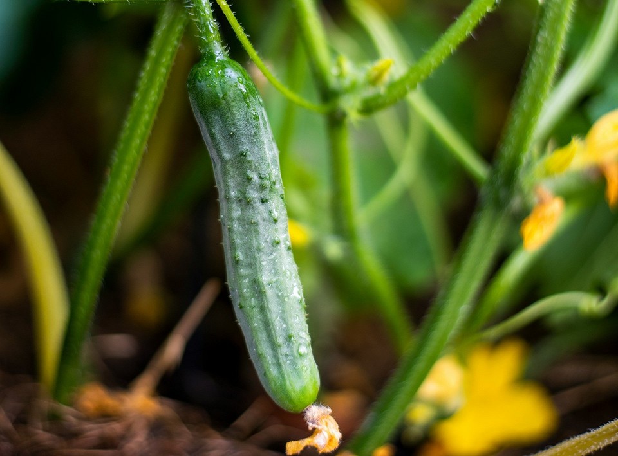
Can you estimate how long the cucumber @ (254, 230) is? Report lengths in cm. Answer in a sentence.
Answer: My estimate is 10.6 centimeters.
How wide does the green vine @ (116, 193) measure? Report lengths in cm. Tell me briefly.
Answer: 0.8 centimeters, roughly.
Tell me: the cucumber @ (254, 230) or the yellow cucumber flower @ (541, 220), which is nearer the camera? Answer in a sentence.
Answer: The nearer one is the cucumber.
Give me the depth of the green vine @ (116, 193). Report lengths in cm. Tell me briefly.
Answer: Close to 32.4 centimeters.
